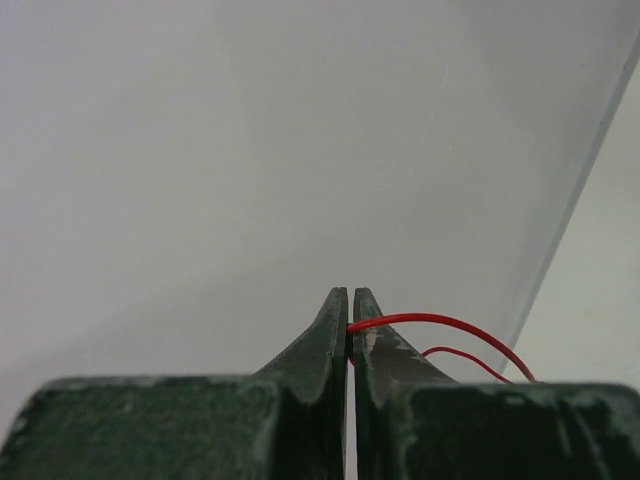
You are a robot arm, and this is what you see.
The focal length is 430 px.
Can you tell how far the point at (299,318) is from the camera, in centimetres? 56.0 cm
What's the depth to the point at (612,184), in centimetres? 51.9 cm
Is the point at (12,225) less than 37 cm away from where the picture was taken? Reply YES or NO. NO
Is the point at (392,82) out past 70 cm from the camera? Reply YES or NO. NO
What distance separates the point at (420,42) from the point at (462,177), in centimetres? 17.5 cm
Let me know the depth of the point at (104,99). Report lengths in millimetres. 449 mm
